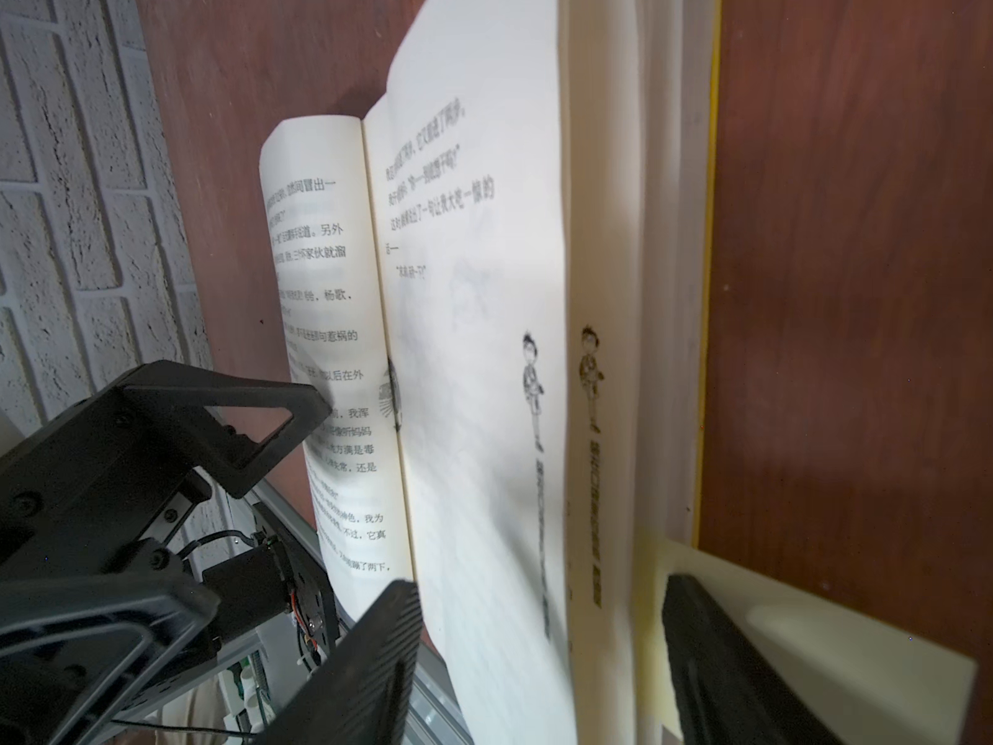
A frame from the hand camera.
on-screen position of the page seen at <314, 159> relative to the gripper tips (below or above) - above
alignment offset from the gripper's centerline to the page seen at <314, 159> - 89 mm left, then 82 mm up
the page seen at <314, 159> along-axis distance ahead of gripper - 112 mm
